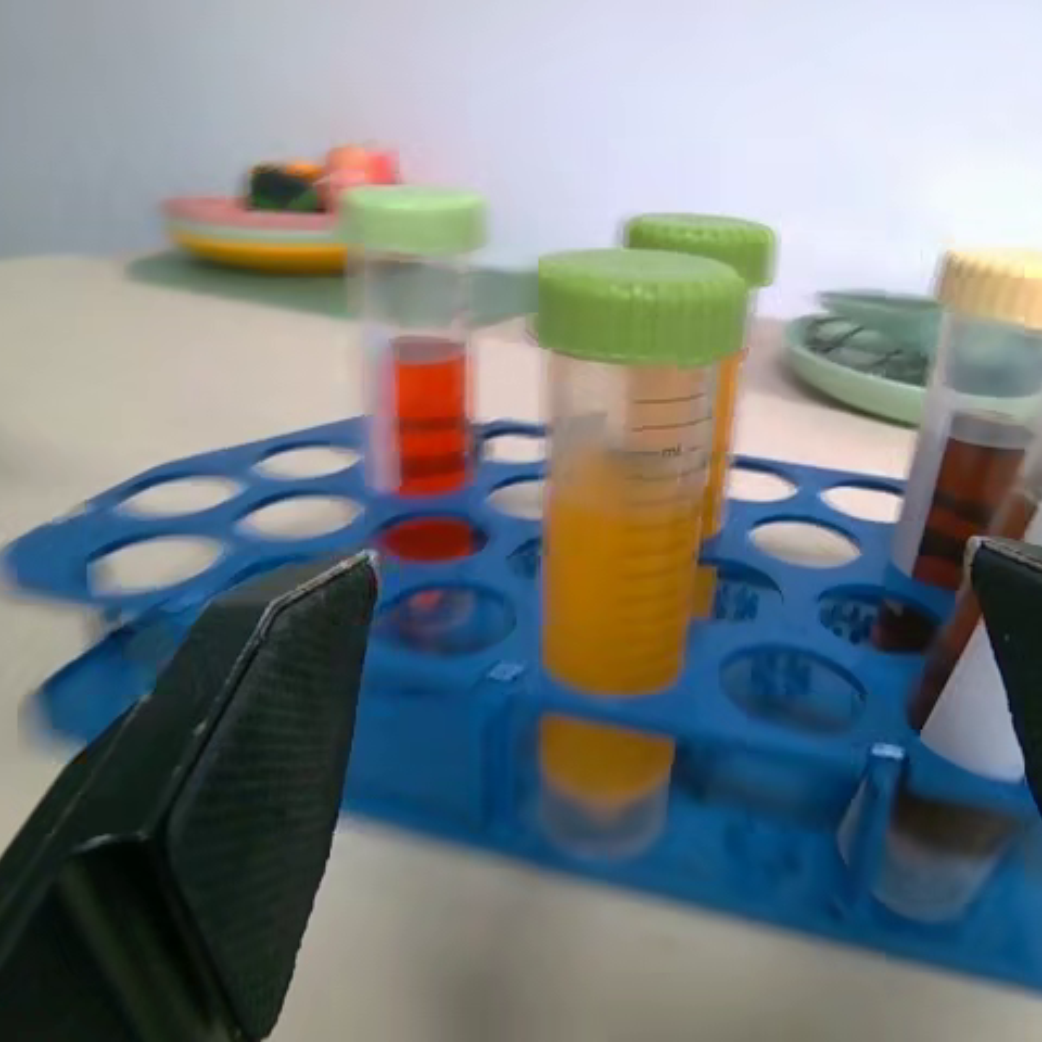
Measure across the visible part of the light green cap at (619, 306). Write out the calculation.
True size ≈ 3.3 cm
Endpoints: (539, 303), (745, 311)
Size in the image = sqrt((745 - 539)^2 + (311 - 303)^2) = 206 px
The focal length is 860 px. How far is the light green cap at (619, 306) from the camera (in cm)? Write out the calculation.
Distance from the camera = focal length * true size / size in the image = 860 * 3.3 / 206 = 13.8 cm
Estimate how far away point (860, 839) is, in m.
0.173
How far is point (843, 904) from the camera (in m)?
0.177
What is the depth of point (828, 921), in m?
0.177
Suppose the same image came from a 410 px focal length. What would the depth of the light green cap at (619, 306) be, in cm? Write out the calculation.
Distance from the camera = focal length * true size / size in the image = 410 * 3.3 / 206 = 6.6 cm
